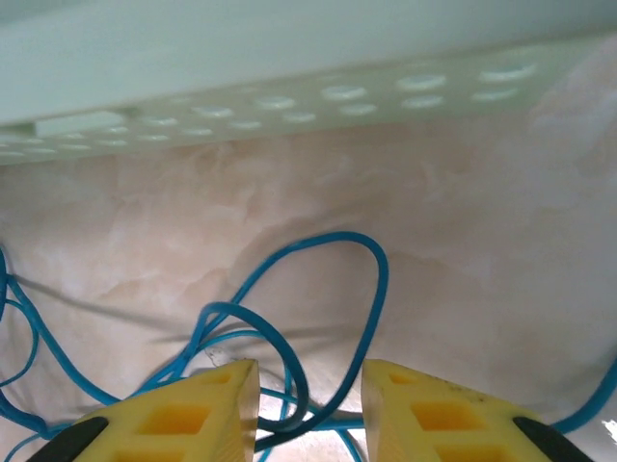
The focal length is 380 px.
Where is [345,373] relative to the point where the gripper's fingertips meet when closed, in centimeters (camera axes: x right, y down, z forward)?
(1.1, 0.7, 2.2)

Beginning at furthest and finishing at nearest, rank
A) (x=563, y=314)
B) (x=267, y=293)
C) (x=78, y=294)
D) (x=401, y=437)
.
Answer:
(x=78, y=294), (x=267, y=293), (x=563, y=314), (x=401, y=437)

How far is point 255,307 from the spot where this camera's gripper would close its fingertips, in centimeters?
3.8

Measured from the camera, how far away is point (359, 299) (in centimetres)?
11.3

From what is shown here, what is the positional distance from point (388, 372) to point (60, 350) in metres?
0.14

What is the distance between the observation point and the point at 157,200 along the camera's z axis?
0.444 ft

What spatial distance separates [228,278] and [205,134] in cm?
4.7

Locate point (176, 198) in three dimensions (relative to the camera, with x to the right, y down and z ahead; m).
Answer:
(-0.046, -0.013, 0.132)

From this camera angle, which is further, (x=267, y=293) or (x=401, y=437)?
(x=267, y=293)

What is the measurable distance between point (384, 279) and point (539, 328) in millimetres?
42

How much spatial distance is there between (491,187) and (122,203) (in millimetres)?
124

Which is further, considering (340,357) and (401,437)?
(340,357)

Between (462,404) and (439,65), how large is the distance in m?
0.06

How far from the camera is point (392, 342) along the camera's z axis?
4.35 inches

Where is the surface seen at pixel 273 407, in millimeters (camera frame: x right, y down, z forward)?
(-12, 56, 123)

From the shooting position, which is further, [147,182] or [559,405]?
[147,182]

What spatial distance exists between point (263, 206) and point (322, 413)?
67mm

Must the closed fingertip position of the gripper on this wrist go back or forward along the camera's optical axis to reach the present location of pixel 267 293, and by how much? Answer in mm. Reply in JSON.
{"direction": "forward", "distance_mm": 29}

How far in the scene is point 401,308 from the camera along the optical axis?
0.359 feet

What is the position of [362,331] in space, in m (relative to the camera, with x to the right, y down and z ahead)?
(0.016, 0.029, 0.113)

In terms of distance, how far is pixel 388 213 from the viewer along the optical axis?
0.11m

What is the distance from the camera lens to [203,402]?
71 mm

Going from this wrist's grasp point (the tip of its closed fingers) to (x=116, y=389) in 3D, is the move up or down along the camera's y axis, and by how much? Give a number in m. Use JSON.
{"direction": "down", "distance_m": 0.024}

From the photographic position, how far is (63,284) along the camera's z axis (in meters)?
0.15

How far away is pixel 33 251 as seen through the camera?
0.514ft

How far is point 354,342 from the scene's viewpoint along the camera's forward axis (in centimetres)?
11.4

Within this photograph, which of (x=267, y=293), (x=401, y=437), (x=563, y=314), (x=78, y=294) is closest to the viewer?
(x=401, y=437)
